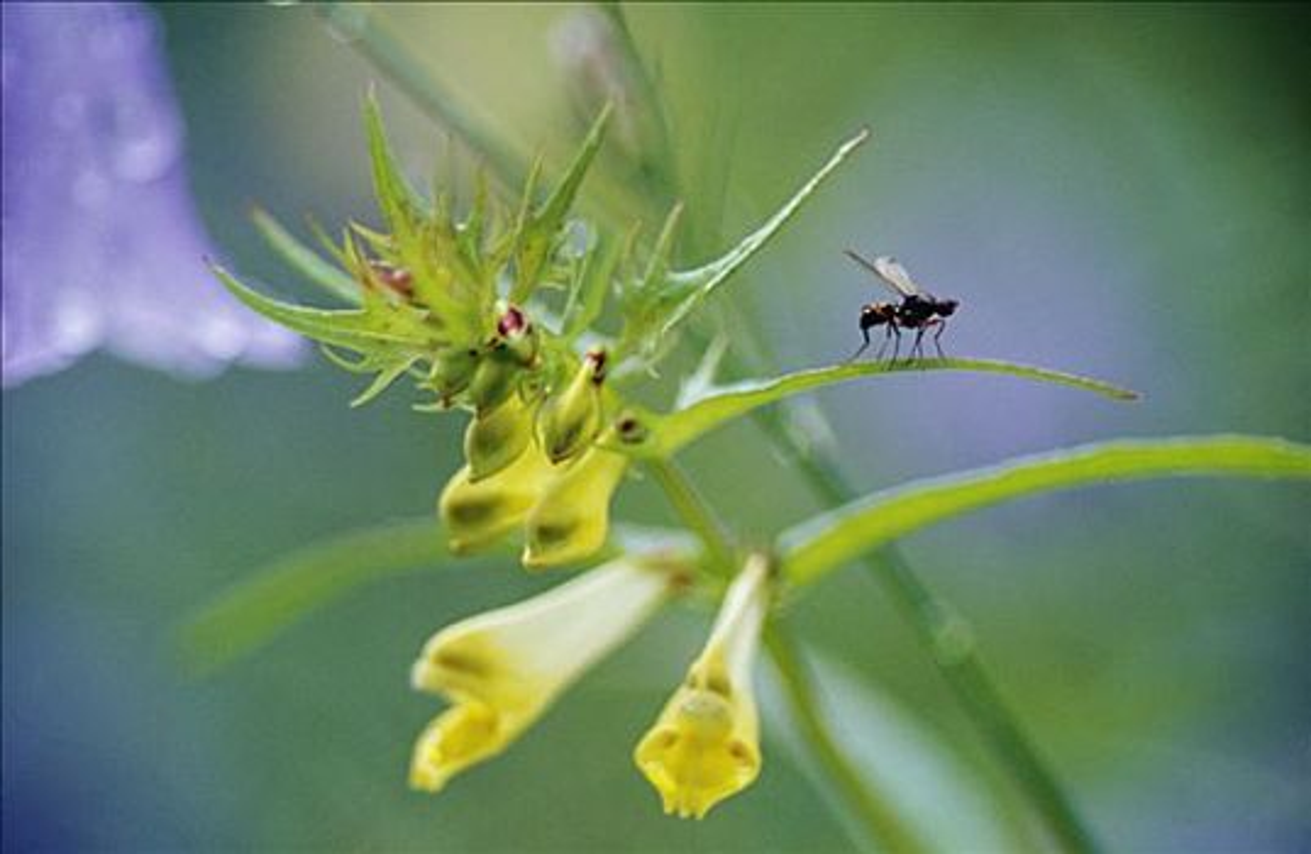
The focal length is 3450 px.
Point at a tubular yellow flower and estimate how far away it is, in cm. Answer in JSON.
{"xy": [714, 708], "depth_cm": 13.9}
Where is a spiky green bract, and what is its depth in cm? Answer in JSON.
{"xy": [701, 281], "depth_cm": 13.4}
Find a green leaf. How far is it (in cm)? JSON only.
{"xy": [1024, 481], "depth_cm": 14.5}
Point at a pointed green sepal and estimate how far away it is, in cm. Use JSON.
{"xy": [552, 215], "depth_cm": 13.1}
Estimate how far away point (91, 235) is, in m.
0.180
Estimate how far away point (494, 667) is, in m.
0.150
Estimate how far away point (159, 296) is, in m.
0.184
